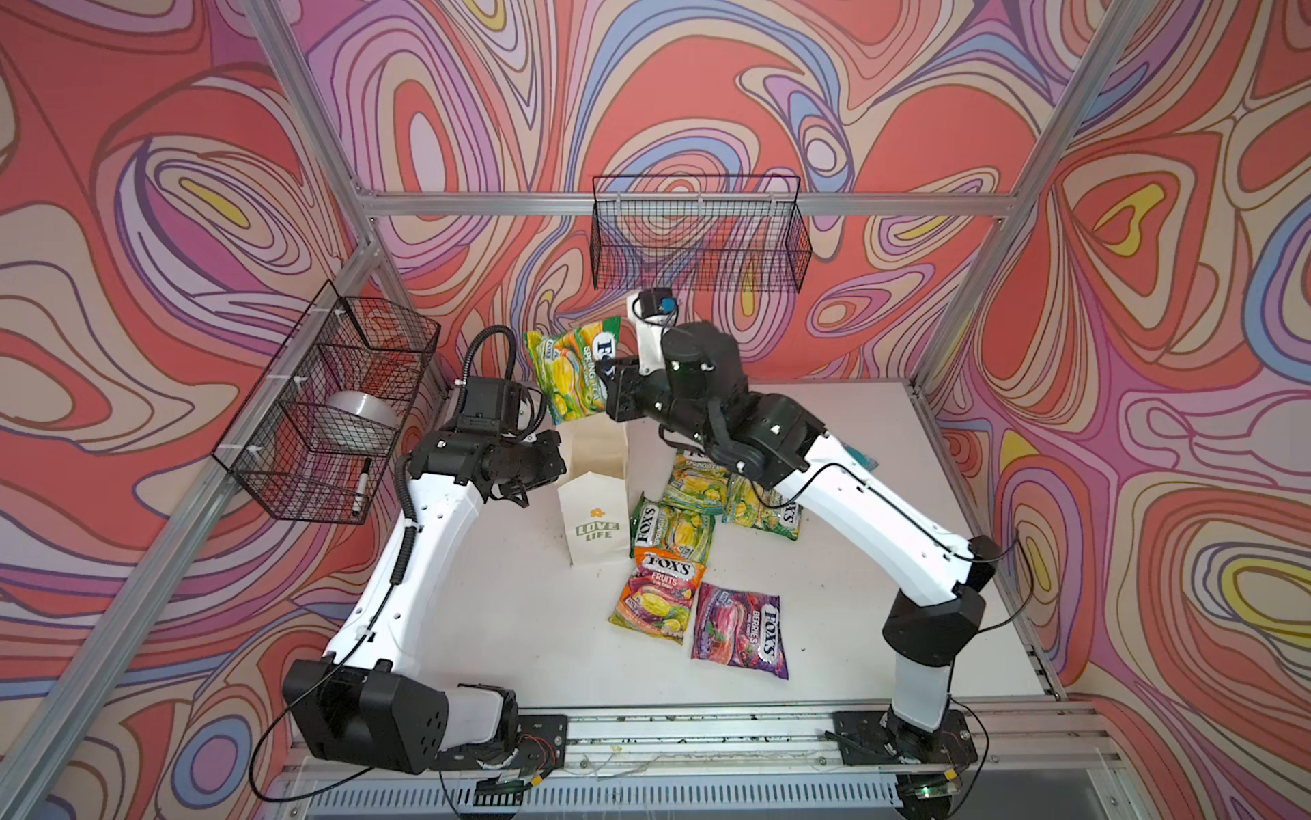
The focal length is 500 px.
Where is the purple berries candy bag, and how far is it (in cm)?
(737, 629), 82.7 cm
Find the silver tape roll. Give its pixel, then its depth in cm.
(360, 404), 75.2 cm
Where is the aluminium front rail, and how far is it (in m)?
(589, 743), 0.758 m
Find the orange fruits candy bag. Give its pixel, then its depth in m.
(657, 596), 0.859 m
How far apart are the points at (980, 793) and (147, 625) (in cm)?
103.1
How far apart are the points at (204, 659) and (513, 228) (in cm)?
81.4
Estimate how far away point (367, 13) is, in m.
0.721
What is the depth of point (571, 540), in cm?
84.8
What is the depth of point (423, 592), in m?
0.439
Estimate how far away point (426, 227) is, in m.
0.963
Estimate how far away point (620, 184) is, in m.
0.921
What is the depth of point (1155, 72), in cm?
68.8
